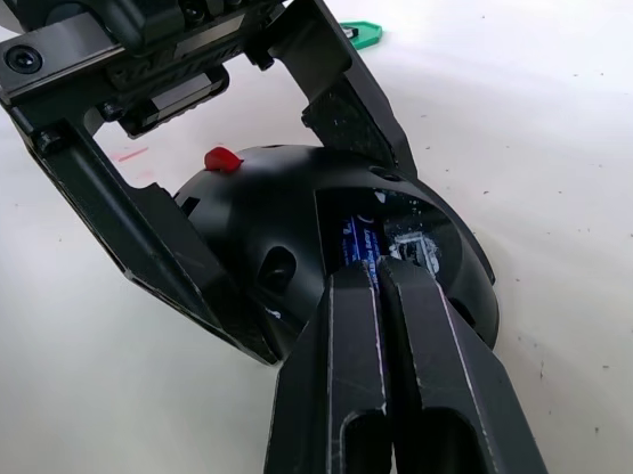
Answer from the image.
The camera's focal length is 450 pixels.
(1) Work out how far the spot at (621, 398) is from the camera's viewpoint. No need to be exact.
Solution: Roughly 10 centimetres.
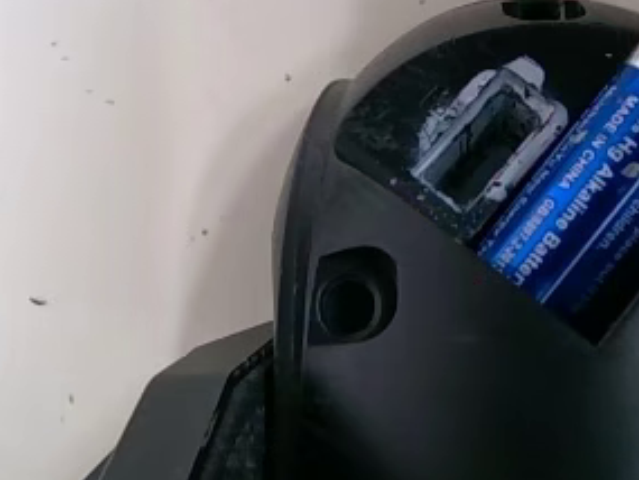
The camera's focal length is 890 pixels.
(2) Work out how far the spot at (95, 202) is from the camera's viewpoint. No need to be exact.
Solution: Roughly 11 centimetres.
